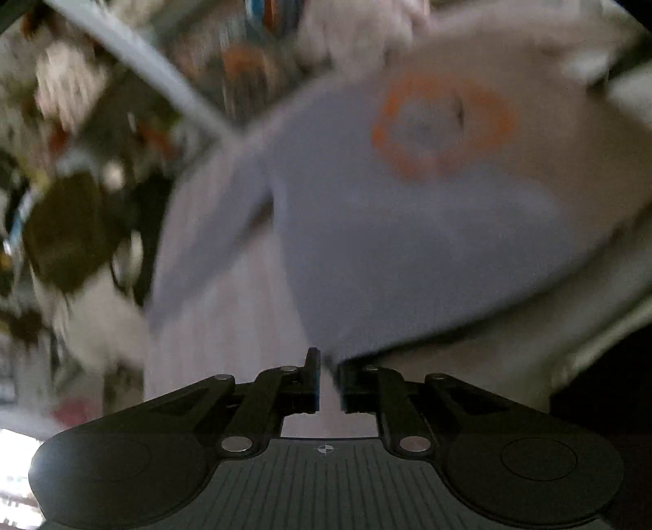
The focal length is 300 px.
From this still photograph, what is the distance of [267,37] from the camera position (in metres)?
0.390

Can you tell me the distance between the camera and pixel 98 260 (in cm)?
46.9

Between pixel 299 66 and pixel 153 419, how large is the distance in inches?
23.22

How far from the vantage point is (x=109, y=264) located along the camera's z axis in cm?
47.8

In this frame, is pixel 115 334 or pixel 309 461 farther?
pixel 115 334

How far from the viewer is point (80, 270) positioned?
456mm

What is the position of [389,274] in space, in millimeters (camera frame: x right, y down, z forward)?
(42, -5, 203)

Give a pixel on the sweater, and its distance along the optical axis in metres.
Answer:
(408,245), 0.204 metres

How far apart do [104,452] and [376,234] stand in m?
0.207

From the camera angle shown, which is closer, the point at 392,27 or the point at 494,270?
the point at 494,270

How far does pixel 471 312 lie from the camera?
17.1cm

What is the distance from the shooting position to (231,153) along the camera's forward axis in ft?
1.523

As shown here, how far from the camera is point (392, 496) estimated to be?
0.044 meters

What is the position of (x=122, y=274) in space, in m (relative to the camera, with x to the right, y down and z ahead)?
(-0.372, -0.012, 0.464)

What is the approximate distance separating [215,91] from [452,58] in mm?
401

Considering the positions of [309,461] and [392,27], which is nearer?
[309,461]

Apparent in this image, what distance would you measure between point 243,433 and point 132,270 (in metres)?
0.523

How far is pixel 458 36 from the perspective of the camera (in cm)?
28.0
